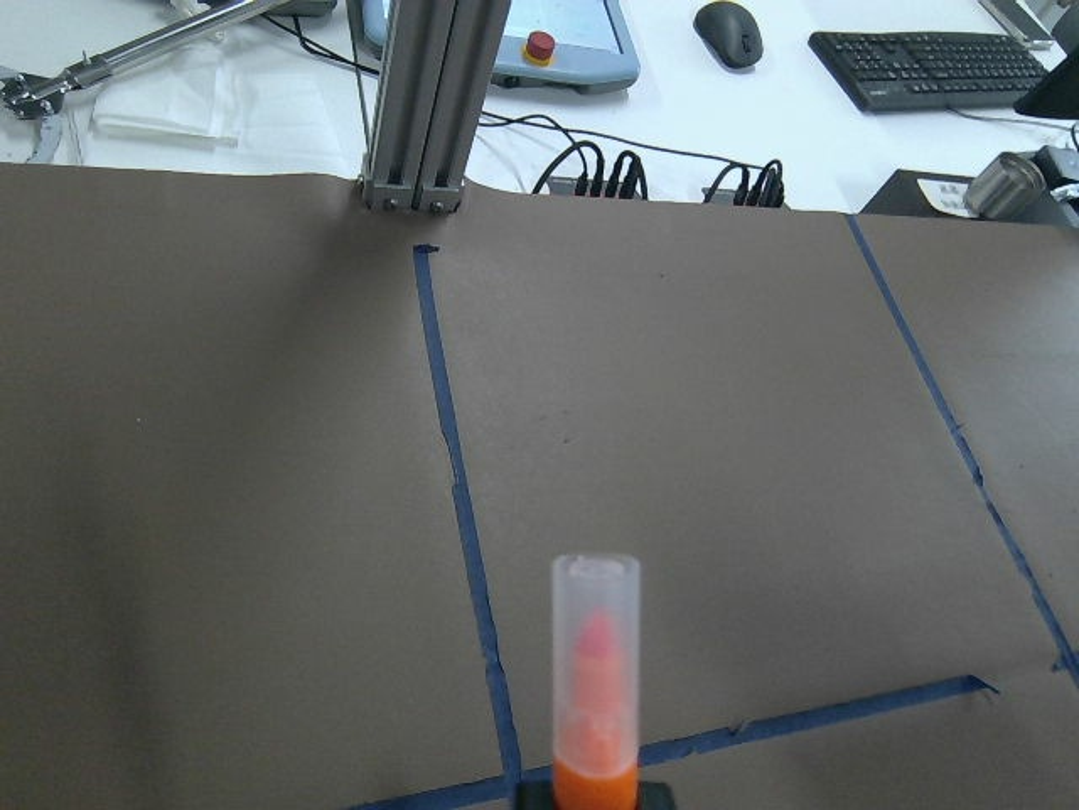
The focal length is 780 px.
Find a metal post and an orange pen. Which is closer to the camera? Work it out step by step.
Metal post: at (418, 102), depth ~ 47.5 cm
Orange pen: at (595, 677), depth ~ 14.1 cm
Depths: 14.1 < 47.5
Closer: orange pen
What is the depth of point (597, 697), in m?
0.14
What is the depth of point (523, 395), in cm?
50.6
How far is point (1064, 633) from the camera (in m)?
0.54
